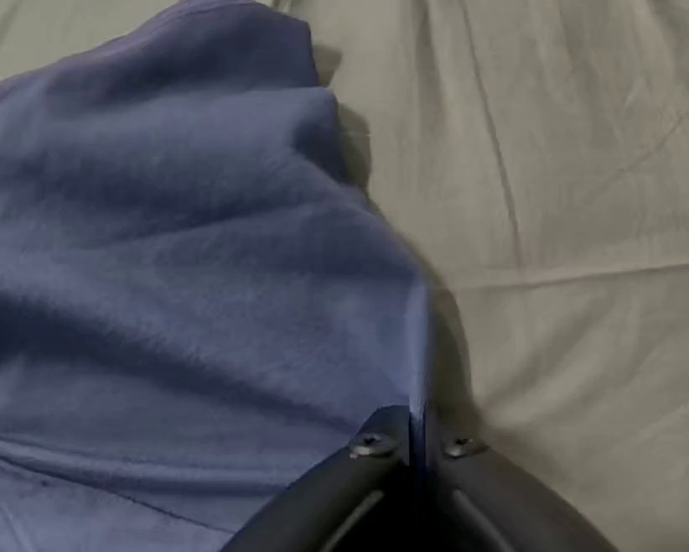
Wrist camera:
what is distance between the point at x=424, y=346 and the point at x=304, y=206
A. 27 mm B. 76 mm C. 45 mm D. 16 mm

C. 45 mm

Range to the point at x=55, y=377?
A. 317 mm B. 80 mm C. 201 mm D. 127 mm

D. 127 mm

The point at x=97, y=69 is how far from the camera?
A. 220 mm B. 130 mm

B. 130 mm

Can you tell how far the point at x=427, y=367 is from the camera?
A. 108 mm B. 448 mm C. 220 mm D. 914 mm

A. 108 mm

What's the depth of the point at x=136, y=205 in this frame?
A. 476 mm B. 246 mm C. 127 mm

C. 127 mm

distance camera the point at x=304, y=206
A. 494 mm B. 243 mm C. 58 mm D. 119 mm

D. 119 mm

